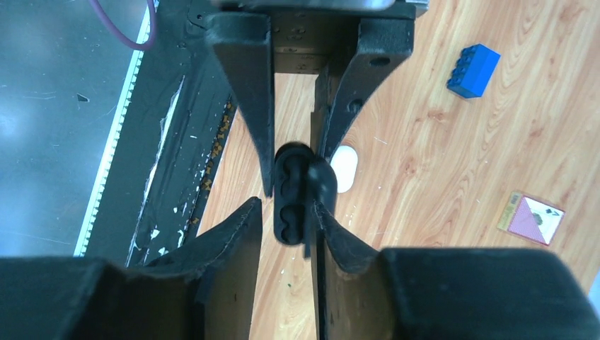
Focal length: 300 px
Give me the width of the blue block, please. 4.9 cm.
From where this photo was taken, how far away is the blue block? 42.1 cm.
